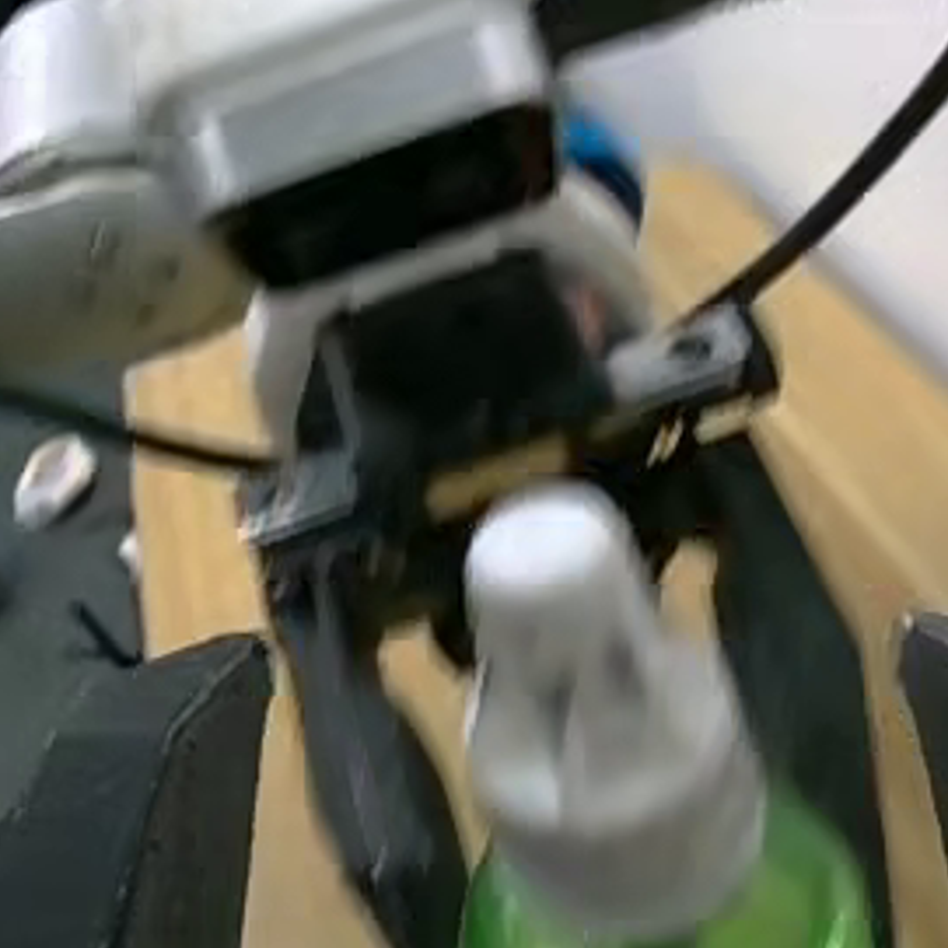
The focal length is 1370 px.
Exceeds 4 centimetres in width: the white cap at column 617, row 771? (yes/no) No.
